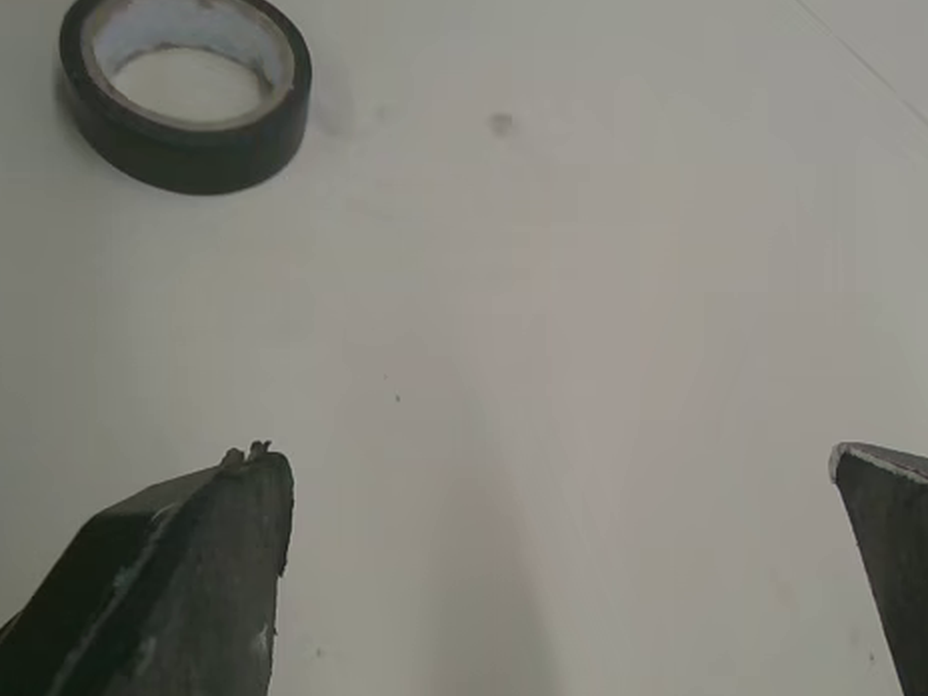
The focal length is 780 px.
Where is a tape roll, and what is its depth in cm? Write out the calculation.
Pixel: (141, 13)
Edge pixels: (63, 83), (311, 83)
Apparent span = 311 − 63 = 248 px
Real span ≈ 4.9 cm
Distance from the camera = focal length × real span / apparent span = 780 × 4.9 / 248 = 15.4 cm
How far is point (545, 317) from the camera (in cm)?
17.7
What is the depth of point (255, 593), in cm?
8.5
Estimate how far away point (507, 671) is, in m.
0.140
